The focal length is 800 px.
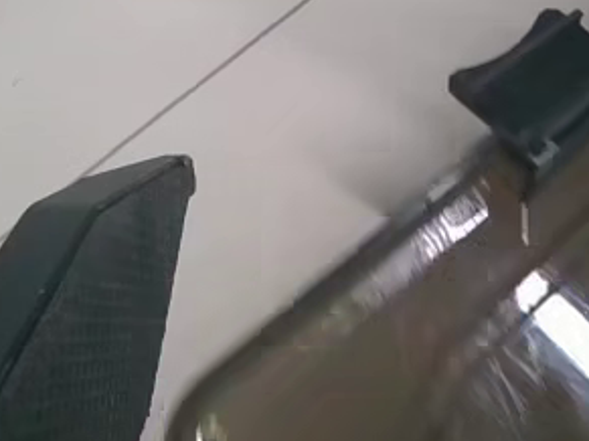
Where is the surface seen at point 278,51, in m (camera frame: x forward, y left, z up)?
(0.247, 0.005, 0.052)

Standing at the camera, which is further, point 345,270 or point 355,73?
point 355,73

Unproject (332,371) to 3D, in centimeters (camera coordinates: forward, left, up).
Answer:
(16.8, -0.8, -3.0)

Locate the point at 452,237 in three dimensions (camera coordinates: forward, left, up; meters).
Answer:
(0.180, -0.036, -0.004)

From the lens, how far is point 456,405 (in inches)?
6.23

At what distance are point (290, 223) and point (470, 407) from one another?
64mm

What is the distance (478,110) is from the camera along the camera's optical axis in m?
0.170

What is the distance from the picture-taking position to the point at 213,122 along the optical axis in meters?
0.234

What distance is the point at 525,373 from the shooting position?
0.159m

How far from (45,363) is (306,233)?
0.422ft

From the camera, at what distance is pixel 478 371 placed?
0.529 feet

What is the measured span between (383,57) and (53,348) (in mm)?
179

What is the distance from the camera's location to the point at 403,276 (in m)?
0.177

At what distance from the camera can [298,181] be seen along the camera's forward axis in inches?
8.17

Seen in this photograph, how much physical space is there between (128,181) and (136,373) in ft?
0.065

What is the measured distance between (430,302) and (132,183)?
0.324 ft

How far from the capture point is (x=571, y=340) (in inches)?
6.29

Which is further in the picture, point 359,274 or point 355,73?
point 355,73

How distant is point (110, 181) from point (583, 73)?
0.117m

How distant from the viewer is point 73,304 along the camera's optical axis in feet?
0.235
